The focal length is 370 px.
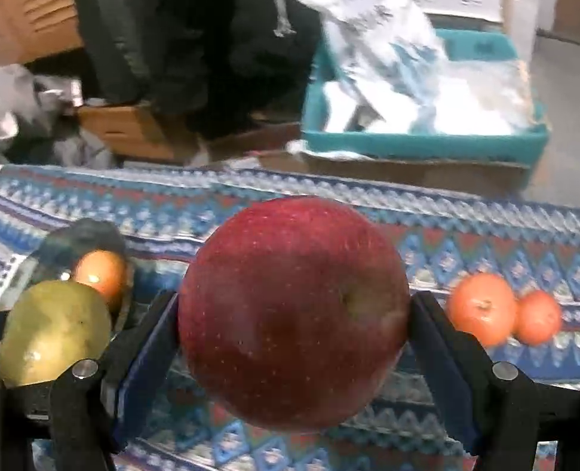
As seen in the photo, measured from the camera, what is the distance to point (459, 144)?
1.425 feet

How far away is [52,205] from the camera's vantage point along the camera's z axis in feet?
1.600

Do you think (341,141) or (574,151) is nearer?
(341,141)

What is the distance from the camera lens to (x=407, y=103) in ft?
1.617

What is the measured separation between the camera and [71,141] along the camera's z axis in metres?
0.919

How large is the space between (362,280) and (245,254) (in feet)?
0.107

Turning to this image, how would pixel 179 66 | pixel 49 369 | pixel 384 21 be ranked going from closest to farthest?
pixel 49 369
pixel 384 21
pixel 179 66

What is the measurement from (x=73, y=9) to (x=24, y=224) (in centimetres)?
50.6

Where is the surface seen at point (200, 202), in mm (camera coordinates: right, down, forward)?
(-100, -36, 406)

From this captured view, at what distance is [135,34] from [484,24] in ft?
2.084

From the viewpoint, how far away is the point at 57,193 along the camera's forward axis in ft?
1.615

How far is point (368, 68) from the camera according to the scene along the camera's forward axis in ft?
1.606

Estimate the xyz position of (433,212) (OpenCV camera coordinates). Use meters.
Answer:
(0.139, -0.020, 0.338)

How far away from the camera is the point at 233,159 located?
848 mm

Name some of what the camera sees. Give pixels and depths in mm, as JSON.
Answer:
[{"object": "red apple", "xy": [292, 311], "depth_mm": 93}, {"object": "pear", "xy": [52, 332], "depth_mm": 147}]

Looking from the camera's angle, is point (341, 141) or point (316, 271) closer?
point (316, 271)

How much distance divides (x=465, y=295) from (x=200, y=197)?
296 mm

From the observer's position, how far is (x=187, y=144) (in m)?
0.982
